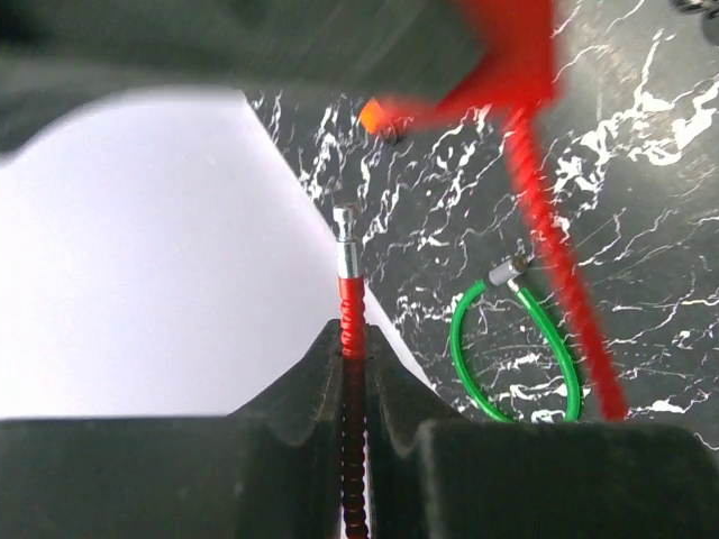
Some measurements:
[request] Say the depth of the surface at column 83, row 332.
[reply] 664 mm or so.
[request] For my depth test, please say which of the surface at column 283, row 386 and the surface at column 709, row 236 is the farther object.
[reply] the surface at column 709, row 236
[request] What's the camera's distance to the surface at column 675, row 358?
[reply] Estimated at 406 mm.
[request] Straight-line distance, the surface at column 106, row 273 to the surface at column 709, row 236?
[reply] approx 717 mm
[request] Compute the depth of the surface at column 106, row 273 in camera coordinates.
[reply] Roughly 704 mm from the viewpoint.
